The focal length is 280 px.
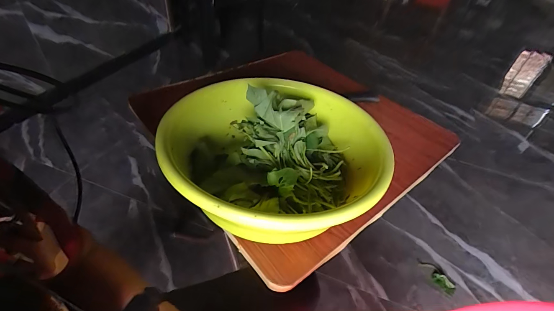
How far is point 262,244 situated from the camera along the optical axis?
1.367 ft

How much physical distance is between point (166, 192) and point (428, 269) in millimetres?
1032

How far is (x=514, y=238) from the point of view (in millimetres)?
1050

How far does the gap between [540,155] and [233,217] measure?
5.669 feet

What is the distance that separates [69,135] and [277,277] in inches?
55.95

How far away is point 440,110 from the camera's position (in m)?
1.71

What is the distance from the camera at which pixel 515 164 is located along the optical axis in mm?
1386

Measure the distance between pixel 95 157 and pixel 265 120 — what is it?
3.760 ft

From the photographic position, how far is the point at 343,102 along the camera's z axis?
1.747ft

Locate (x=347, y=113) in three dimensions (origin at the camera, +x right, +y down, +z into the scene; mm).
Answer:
(130, -77, 523)

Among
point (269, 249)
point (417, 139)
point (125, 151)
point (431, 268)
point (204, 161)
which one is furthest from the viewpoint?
point (125, 151)

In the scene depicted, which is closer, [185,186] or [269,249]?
[185,186]

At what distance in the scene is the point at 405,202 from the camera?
1.10 meters

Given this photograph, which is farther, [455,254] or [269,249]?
[455,254]

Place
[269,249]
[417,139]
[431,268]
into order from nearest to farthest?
[269,249] → [417,139] → [431,268]

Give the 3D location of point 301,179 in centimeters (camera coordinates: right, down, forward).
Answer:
(3.9, 3.9, 44.5)

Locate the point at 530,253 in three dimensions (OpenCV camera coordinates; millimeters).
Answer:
(897, 347, 1001)

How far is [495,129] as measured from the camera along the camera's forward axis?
5.048 ft

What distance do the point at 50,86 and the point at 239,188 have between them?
5.408 feet

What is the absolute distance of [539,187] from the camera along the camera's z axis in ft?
4.22

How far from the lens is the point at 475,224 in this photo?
1.08m

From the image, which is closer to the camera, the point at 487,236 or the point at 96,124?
the point at 487,236

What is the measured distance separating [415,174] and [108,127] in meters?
1.43
